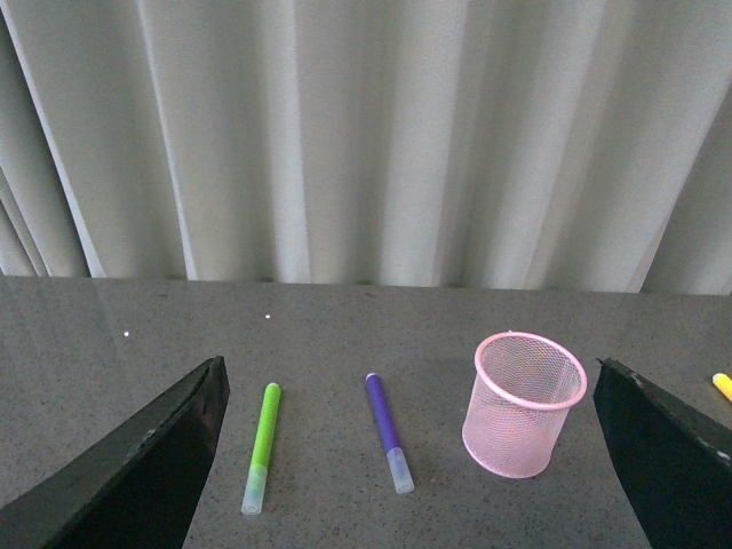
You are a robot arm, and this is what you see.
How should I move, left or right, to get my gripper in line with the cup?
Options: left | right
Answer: right
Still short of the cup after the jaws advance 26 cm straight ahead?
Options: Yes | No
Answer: No
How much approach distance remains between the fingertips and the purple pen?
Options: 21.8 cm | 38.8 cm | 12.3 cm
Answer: 21.8 cm
